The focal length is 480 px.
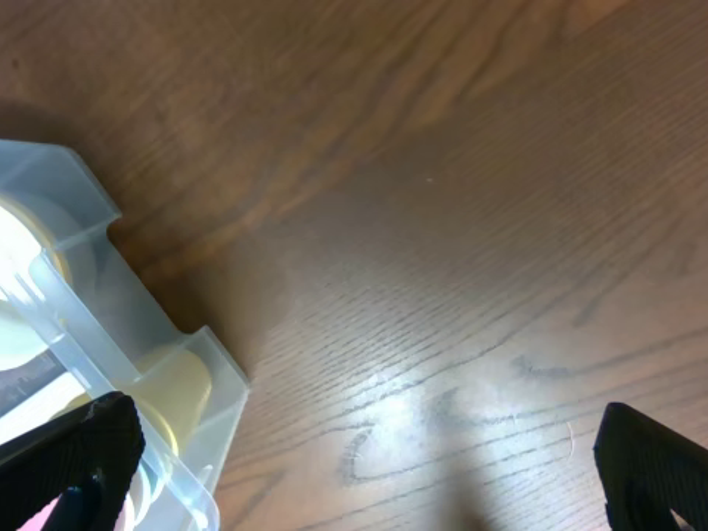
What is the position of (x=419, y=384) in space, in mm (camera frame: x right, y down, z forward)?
(50, 91, 365)

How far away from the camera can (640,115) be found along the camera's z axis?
0.297m

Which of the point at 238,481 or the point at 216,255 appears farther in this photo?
the point at 238,481

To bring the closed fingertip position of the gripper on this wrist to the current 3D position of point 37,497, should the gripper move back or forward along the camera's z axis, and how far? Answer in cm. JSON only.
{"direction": "back", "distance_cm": 2.6}

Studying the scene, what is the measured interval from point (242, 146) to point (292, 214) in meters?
0.057

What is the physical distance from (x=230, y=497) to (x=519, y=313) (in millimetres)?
291

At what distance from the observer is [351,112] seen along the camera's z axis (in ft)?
1.032

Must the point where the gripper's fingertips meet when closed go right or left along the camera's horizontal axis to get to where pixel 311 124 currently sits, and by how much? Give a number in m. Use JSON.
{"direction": "left", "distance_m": 0.029}

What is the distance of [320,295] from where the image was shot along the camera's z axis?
0.353 m

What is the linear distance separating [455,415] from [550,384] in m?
0.076

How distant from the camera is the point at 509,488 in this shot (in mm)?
384

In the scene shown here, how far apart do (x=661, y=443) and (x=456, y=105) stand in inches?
10.51

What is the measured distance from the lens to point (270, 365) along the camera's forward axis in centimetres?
37.4

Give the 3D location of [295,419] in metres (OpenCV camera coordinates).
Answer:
(-0.047, 0.124, 0.386)

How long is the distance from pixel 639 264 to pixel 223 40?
1.038 feet

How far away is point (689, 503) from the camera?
0.068 metres

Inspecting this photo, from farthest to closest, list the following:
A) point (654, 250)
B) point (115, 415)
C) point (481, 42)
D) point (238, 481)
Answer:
point (238, 481) > point (654, 250) > point (481, 42) > point (115, 415)

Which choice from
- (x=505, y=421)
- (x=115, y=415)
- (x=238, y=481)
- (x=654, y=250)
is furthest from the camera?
(x=238, y=481)

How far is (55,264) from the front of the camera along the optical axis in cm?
27.8

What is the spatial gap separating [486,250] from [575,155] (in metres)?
0.084

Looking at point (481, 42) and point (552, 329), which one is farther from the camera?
point (552, 329)

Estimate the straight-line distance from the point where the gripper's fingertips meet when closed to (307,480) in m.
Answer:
0.341

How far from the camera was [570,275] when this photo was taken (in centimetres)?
33.0

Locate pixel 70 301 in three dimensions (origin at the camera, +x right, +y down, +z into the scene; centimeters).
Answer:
(-14.9, 1.9, 25.2)

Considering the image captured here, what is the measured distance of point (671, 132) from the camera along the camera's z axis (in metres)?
0.298

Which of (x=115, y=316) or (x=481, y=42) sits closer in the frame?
(x=481, y=42)

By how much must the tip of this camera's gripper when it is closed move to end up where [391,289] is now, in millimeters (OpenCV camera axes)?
(26, -17, 251)
